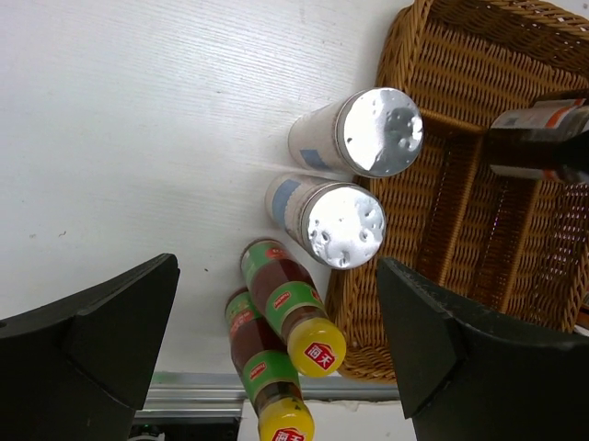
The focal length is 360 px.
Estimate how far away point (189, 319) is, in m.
0.378
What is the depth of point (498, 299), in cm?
40.0
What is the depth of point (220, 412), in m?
0.405
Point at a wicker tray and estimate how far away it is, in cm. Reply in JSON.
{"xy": [502, 241], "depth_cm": 41.2}
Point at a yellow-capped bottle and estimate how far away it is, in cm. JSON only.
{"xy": [279, 282], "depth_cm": 26.5}
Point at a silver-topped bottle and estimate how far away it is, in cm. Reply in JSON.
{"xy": [366, 135], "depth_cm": 23.0}
